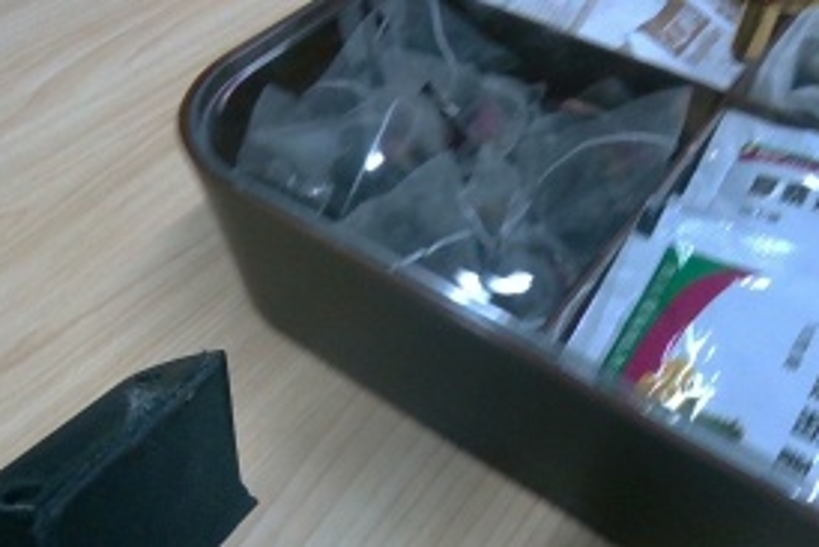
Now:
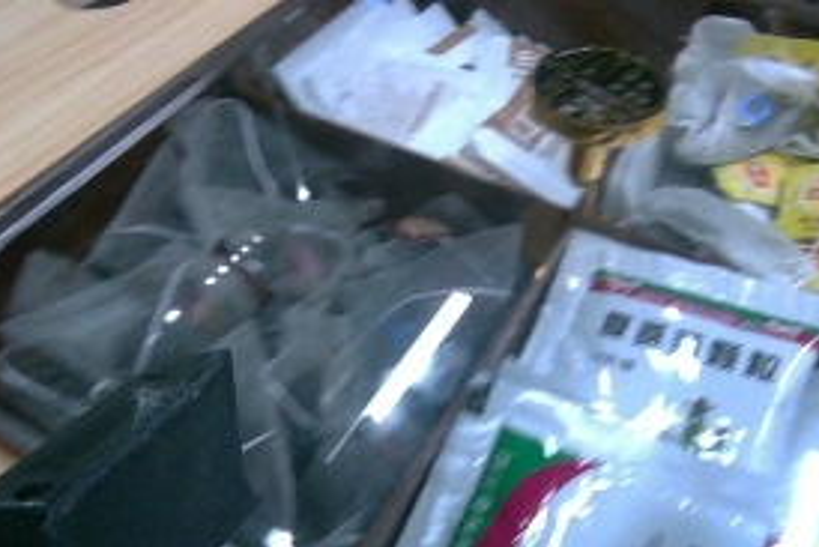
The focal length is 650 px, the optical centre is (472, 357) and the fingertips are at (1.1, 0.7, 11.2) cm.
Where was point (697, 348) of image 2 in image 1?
out of view
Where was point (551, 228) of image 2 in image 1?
[707, 106]
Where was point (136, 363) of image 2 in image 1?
[356, 179]
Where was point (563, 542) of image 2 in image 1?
[722, 333]
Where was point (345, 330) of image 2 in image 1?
[520, 177]
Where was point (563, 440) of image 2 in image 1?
[724, 256]
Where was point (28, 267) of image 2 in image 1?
[262, 97]
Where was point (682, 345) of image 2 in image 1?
out of view
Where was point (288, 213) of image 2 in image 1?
[471, 80]
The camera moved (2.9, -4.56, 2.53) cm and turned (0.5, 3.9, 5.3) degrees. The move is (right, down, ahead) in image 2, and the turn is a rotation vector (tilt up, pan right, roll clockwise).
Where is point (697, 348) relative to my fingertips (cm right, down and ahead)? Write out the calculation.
Same point in image 1: out of view, so can't triangulate
Estimated depth ≈ 15.4 cm
Right of the camera = (x - centre x) · depth / focal length = (697 - 472) · 15.4 / 650 = 5.3 cm
Down from the camera = (y - centre y) · depth / focal length = (348 - 357) · 15.4 / 650 = -0.2 cm
Offset = (right, down, depth) - fingertips = (5.3, -0.2, 15.4) - (1.1, 0.7, 11.2) = (4.2, -0.9, 4.2) cm
Is that point where the fingertips would close? no
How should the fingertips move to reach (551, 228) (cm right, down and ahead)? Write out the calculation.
Same point in image 1: (707, 106)
Lens distortion: small
Corrected for the turn = (707, 106) rotated by (-0.5, -3.9, -5.3) degrees = (634, 99)
Parallax in y = 99 - 228 = -129 px
Pixels from centre = 99 - 357 = -258 px
Depth = (focal length · move down - pixels from centre · move ahead) / parallax = (650 · (-4.56) - (-258) · 2.53) / (-129) = (-2964 - (-652.74)) / (-129) = -2311.26 / (-129) = 17.9 cm
Right of the camera = (x - centre x) · depth / focal length = (551 - 472) · 17.9 / 650 = 2.2 cm
Down from the camera = (y - centre y) · depth / focal length = (228 - 357) · 17.9 / 650 = -3.6 cm
Offset = (right, down, depth) - fingertips = (2.2, -3.6, 17.9) - (1.1, 0.7, 11.2) = (1.1, -4.3, 6.7) cm
Is that point where the fingertips would close? no
